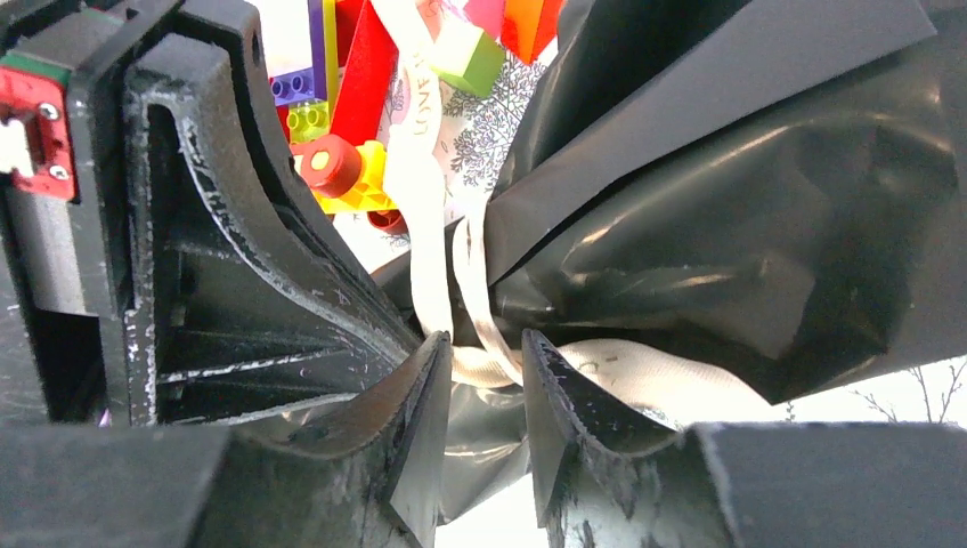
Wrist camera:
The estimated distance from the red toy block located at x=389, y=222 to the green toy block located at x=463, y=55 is 9.0 cm.
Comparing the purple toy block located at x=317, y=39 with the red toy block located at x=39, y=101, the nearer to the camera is the red toy block.
